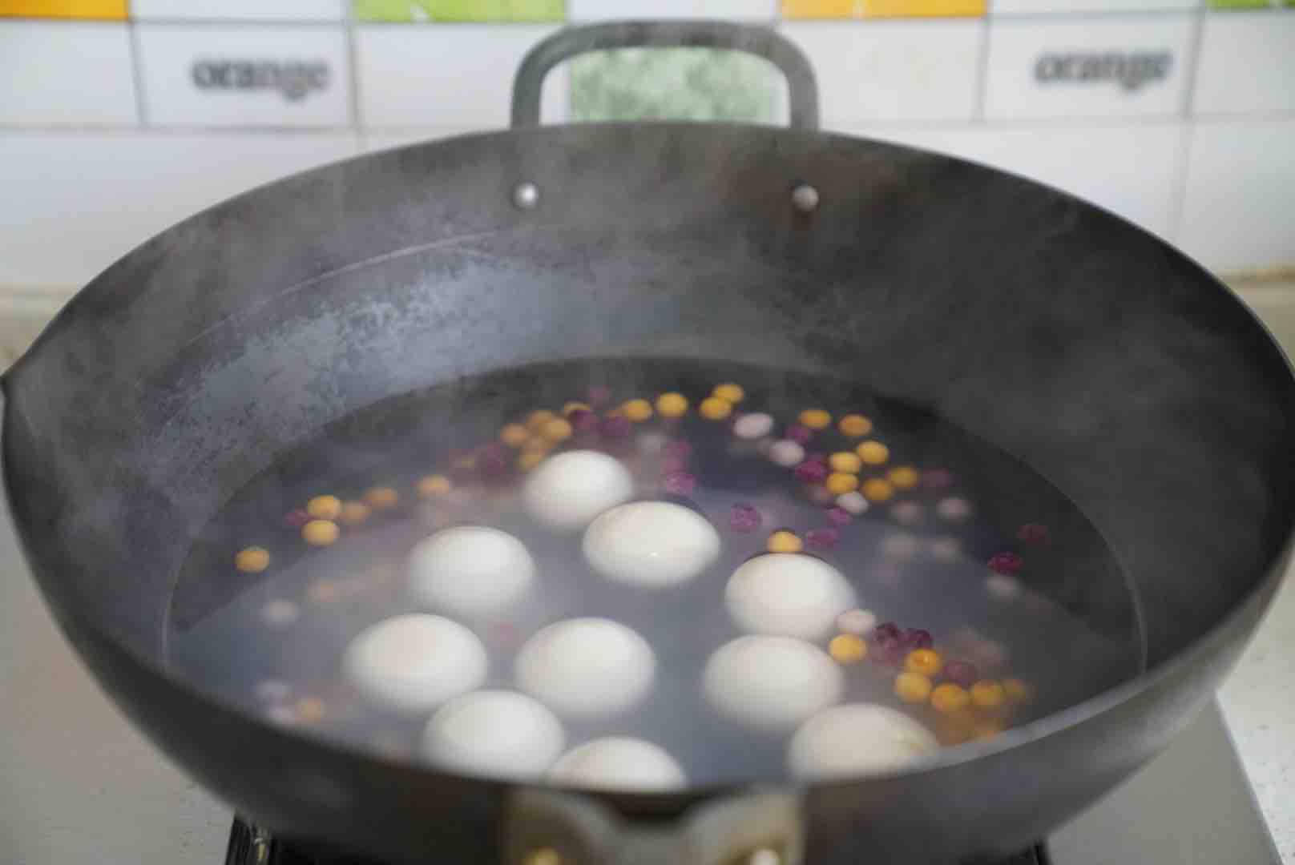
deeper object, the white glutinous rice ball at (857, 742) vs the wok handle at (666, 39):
the wok handle
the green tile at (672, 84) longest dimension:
7.1cm
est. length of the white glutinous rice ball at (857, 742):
3.8cm
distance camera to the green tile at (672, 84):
77.4cm
